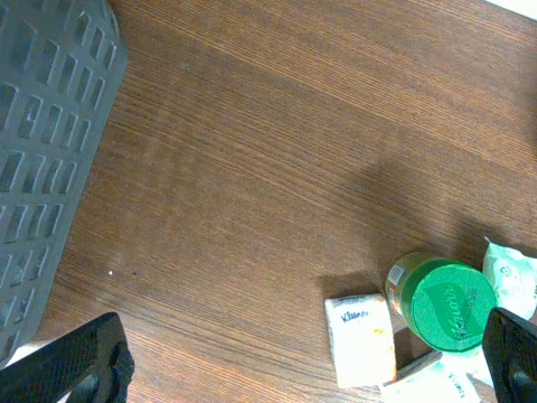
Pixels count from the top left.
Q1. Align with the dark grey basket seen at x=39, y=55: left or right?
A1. Left

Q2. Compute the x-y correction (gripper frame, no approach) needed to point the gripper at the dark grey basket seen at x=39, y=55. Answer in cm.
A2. 16.9 centimeters left and 5.6 centimeters up

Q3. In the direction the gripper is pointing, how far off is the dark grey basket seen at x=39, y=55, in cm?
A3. Roughly 17.3 centimeters

